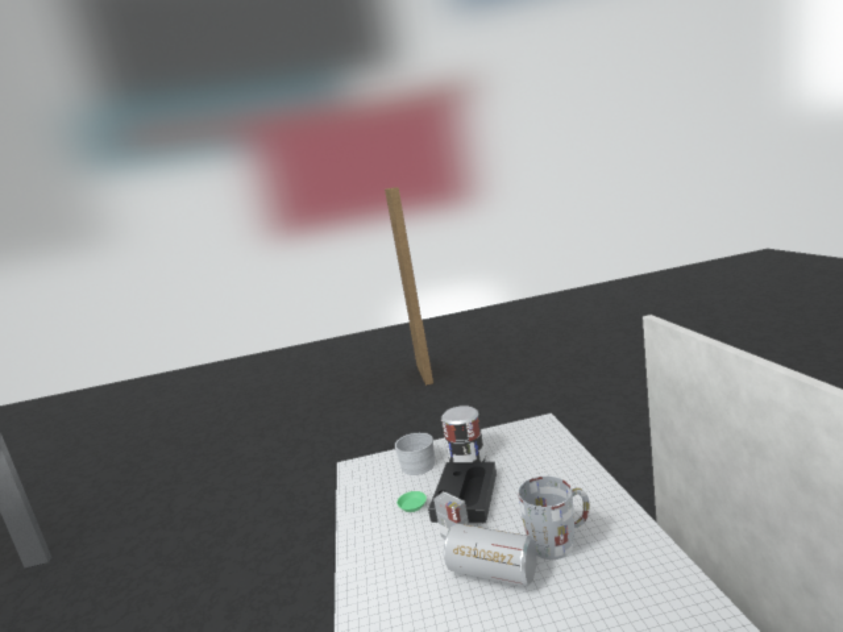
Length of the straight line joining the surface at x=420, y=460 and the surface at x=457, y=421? 11.4cm
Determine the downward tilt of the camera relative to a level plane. 14 degrees
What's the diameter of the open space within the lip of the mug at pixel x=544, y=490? 7.6cm
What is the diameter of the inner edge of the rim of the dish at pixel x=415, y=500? 5.1cm
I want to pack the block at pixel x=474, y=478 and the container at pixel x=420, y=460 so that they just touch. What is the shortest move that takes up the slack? 3.8cm
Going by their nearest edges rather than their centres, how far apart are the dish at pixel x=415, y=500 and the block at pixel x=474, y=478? 1.8cm
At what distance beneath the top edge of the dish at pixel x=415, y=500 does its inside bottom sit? 1.0cm
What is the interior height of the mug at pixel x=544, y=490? 8.8cm
